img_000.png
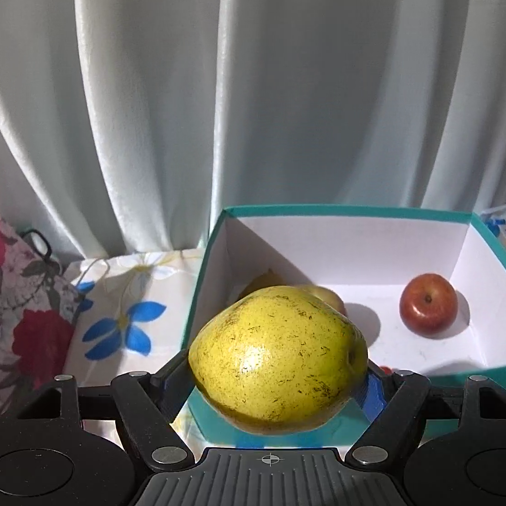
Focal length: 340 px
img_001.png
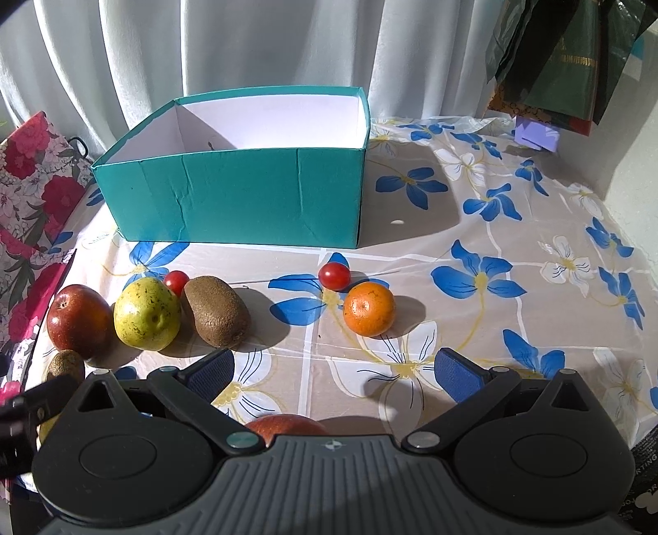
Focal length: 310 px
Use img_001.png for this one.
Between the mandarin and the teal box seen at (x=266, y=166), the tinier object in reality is the mandarin.
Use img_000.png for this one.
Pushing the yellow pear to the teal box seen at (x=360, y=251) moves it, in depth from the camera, farther
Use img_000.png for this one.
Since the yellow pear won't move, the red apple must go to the left in the image to meet it.
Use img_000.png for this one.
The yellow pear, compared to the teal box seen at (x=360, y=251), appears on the left side in the image.
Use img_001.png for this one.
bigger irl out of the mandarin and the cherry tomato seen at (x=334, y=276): the mandarin
